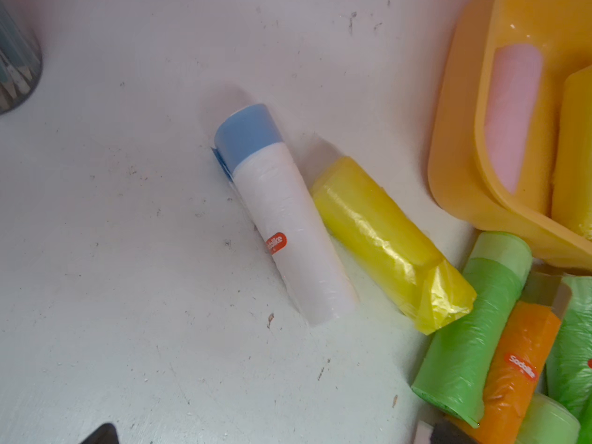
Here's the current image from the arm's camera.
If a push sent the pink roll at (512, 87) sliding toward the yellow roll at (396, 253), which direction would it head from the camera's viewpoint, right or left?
left

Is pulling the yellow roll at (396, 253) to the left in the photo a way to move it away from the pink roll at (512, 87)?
yes

